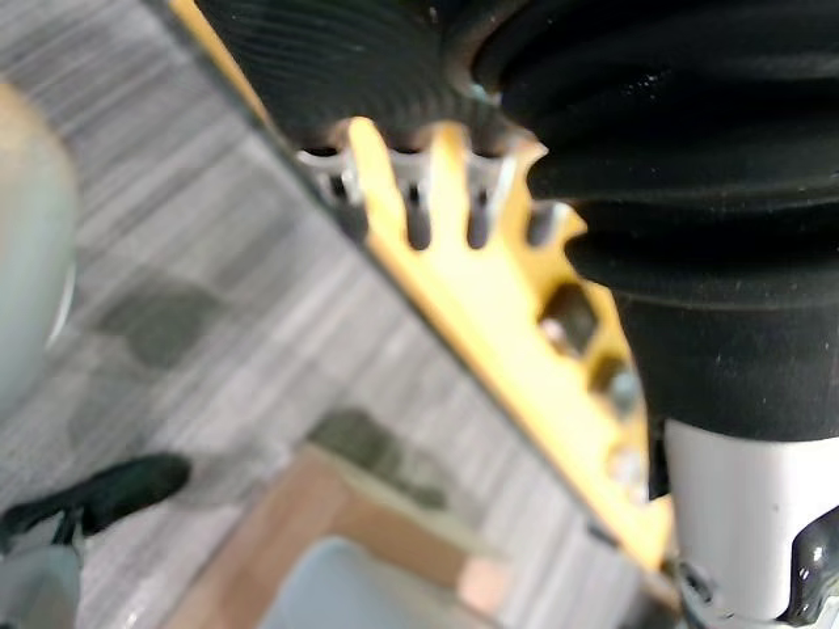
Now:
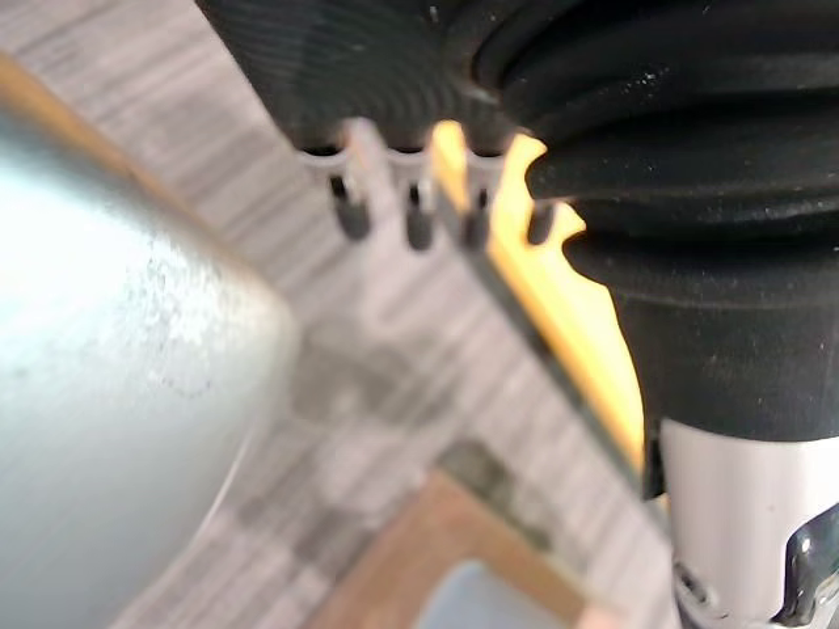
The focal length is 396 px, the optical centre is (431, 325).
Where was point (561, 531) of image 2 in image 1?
[455, 488]
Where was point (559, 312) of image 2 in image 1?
[419, 266]
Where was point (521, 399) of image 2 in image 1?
[404, 362]
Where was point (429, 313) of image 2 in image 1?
[288, 274]
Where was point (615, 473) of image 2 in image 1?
[508, 429]
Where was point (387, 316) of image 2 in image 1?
[233, 279]
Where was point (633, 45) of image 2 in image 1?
on the gripper
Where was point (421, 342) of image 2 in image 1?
[281, 307]
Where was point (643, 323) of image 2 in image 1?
on the gripper
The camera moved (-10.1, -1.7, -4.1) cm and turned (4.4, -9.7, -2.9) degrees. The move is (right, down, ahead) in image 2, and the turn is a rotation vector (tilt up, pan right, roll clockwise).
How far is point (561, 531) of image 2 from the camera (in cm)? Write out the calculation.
Match in image 1: (455, 488)
Lens distortion: small
Without the rotation = (455, 488) rotated by (-4.4, 9.7, 2.9) degrees = (516, 532)
Parallax in x = 516 - 561 = -45 px
Pixels from centre = 516 - 431 = 85 px
Depth = (focal length * move right - pixels from centre * move ahead) / parallax = (396 * (-10.1) - 85 * (-4.1)) / (-45) = (-3999.6 - (-348.5)) / (-45) = -3651.1 / (-45) = 81.1 cm
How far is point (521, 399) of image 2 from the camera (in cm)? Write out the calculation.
Match in image 1: (404, 362)
Lens distortion: small
Without the rotation = (404, 362) rotated by (-4.4, 9.7, 2.9) degrees = (469, 393)
Parallax in x = 469 - 521 = -52 px
Pixels from centre = 469 - 431 = 38 px
Depth = (focal length * move right - pixels from centre * move ahead) / parallax = (396 * (-10.1) - 38 * (-4.1)) / (-52) = (-3999.6 - (-155.8)) / (-52) = -3843.8 / (-52) = 73.9 cm
